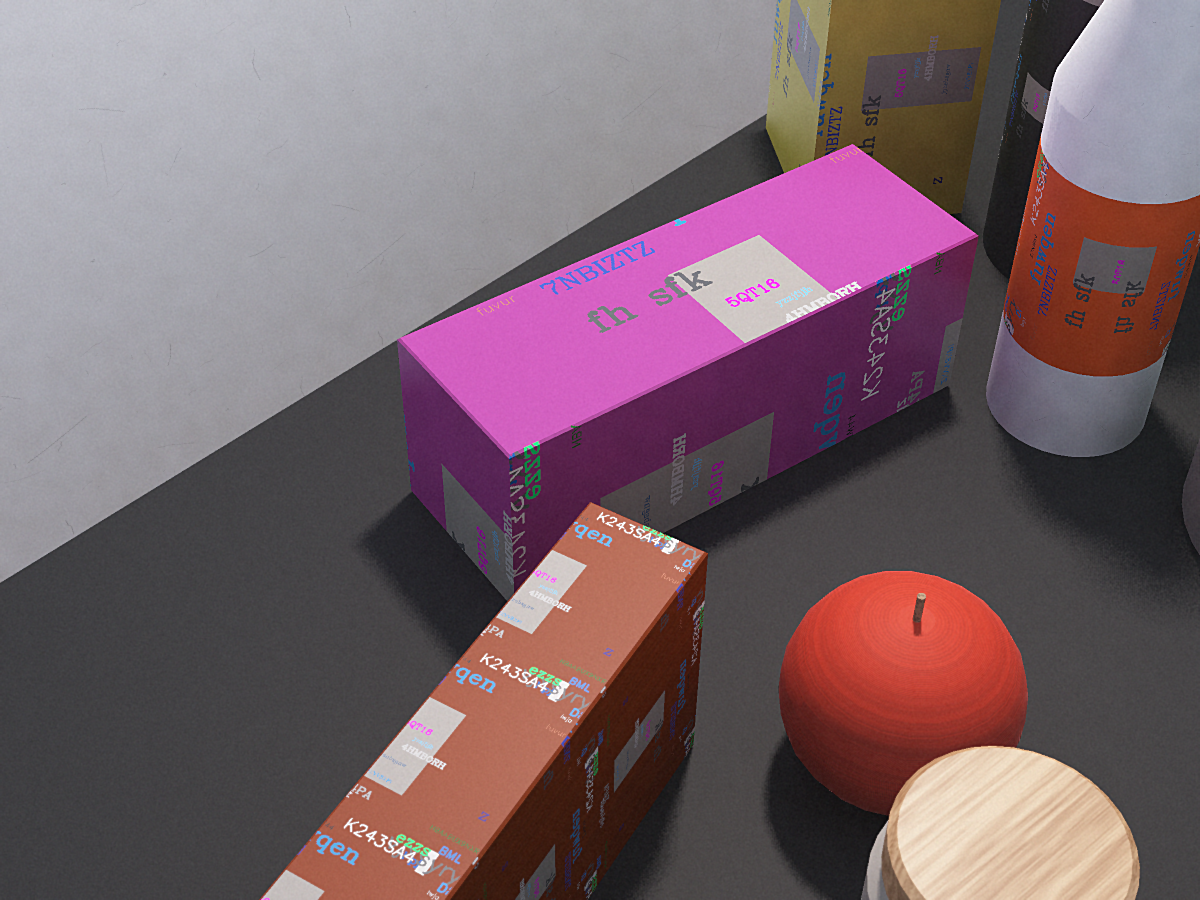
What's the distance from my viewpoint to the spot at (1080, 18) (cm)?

64.1 centimeters

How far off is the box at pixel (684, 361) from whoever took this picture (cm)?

58.3 centimeters

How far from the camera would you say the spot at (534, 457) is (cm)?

55.9 centimeters

